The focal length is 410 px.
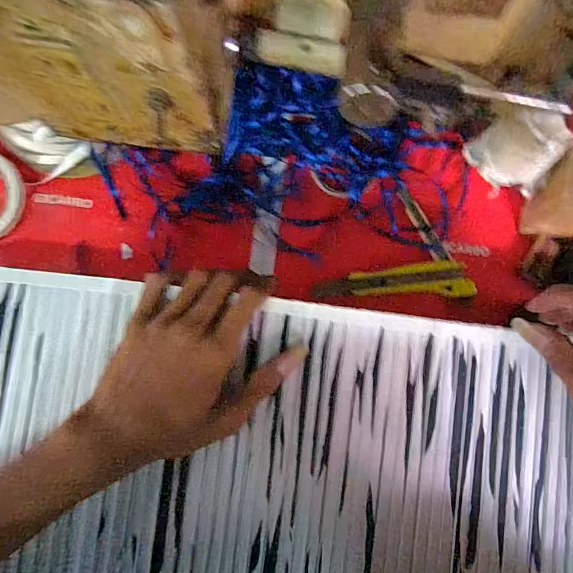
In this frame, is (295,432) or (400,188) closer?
(295,432)

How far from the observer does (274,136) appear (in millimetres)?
477

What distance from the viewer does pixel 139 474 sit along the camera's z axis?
11.31 inches

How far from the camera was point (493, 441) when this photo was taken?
11.15 inches

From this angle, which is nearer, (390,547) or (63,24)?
(63,24)

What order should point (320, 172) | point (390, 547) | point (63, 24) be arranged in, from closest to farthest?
point (63, 24)
point (390, 547)
point (320, 172)

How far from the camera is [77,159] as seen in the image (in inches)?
18.88

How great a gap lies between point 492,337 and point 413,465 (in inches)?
4.40

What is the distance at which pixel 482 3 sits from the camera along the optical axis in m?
0.27

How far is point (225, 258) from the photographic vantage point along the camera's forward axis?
481 millimetres

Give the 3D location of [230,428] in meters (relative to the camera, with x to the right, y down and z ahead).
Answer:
(-0.039, 0.101, 0.286)

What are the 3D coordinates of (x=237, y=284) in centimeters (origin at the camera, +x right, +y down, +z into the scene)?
(-3.4, 0.0, 29.8)

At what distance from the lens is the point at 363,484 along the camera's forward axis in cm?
27.8

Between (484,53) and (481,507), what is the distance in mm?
331

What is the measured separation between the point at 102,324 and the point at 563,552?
0.38 m

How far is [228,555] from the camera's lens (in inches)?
10.82

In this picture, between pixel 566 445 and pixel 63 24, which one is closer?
pixel 63 24

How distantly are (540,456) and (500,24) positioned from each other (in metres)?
0.30

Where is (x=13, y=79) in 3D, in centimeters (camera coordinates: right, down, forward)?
(-15.4, -11.5, 26.1)

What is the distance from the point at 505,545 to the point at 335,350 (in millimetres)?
187

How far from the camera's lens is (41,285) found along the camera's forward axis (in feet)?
1.03

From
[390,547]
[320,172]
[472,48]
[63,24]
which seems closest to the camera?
[63,24]

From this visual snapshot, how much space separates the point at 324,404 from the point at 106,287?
0.18 meters
